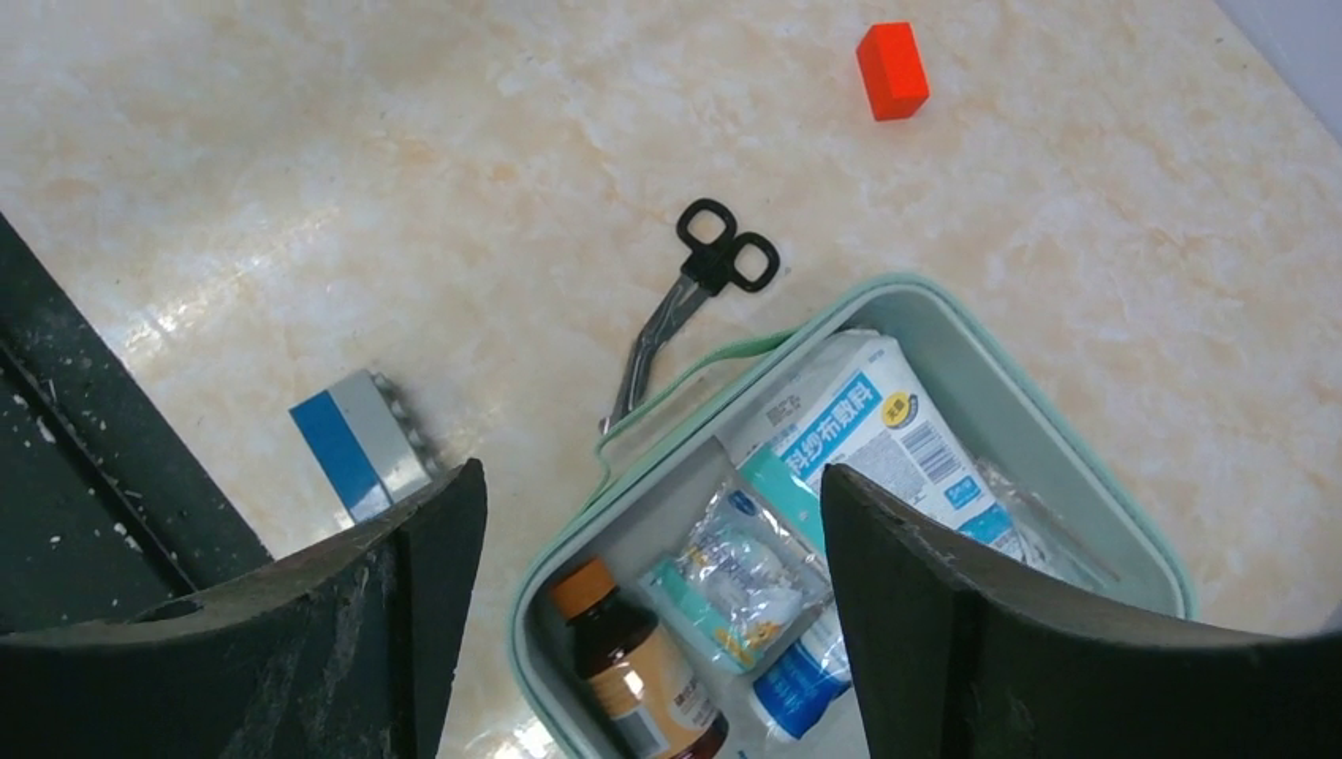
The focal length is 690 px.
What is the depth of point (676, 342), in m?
0.378
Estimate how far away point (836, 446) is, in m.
0.336
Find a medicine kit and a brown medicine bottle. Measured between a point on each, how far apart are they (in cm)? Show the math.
Medicine kit: pixel (915, 407), depth ≈ 33.2 cm
Brown medicine bottle: pixel (630, 664), depth ≈ 29.6 cm
Difference in the image plane ≈ 17.5 cm
Depth difference = 33.2 - 29.6 = 3.6 cm
Total distance = √(difference in the image plane² + depth difference²) = √(17.5² + 3.6²) = 17.9 cm
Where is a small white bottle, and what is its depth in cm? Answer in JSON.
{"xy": [807, 679], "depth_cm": 31.2}
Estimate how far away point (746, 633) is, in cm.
33.3
